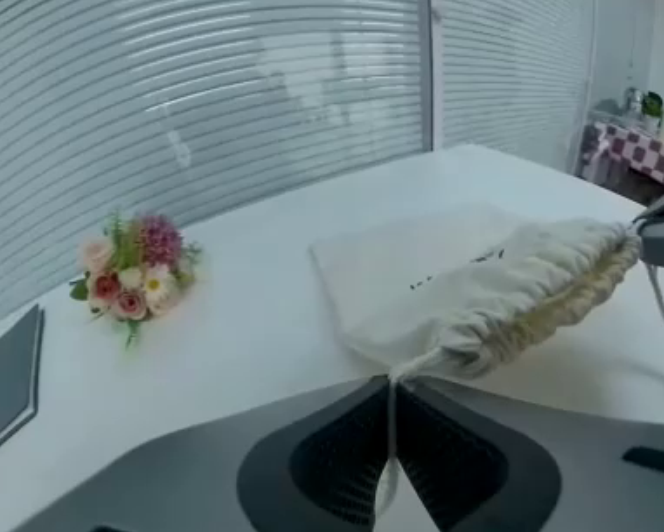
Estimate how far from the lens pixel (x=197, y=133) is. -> About 0.39m.
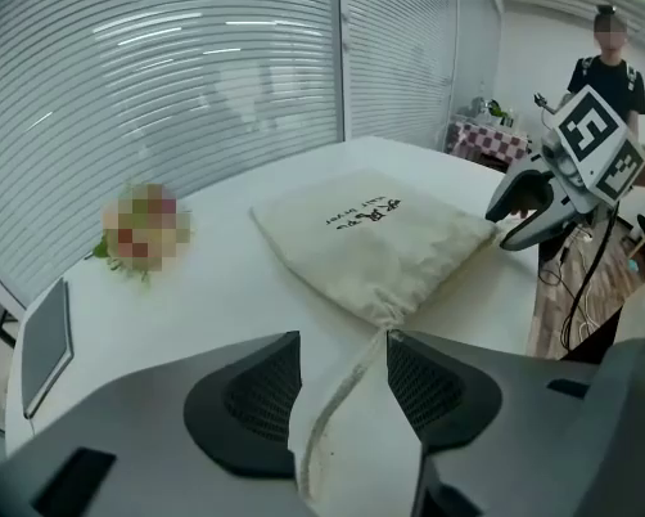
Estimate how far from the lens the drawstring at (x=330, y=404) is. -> About 0.13m.
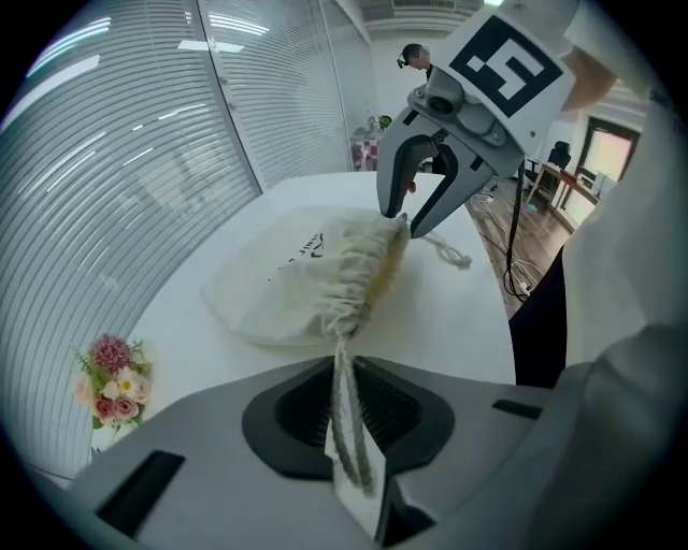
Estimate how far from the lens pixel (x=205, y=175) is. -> About 0.33m.
